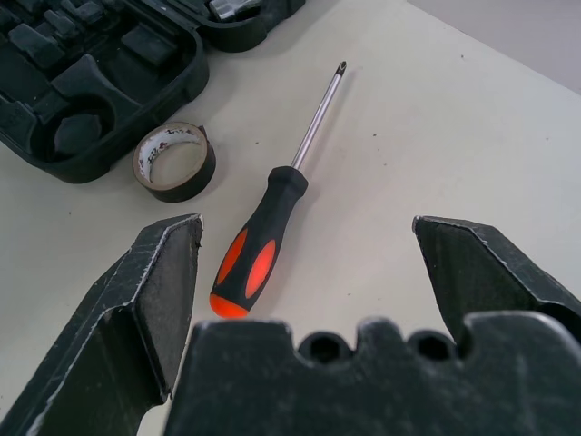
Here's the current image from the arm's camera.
> How far is the small grey tape roll at x=174, y=163 from where the picture was taken?
23.6 centimetres
> How much distance separates the camera from the black-and-orange screwdriver at x=273, y=219?
20.1 centimetres
> Let me know the depth of the point at x=480, y=282.
7.3 centimetres
> depth from camera for the point at x=109, y=272
6.6 centimetres
> The point at x=108, y=26 vs the point at x=255, y=224, which is nearer the lens?
the point at x=255, y=224
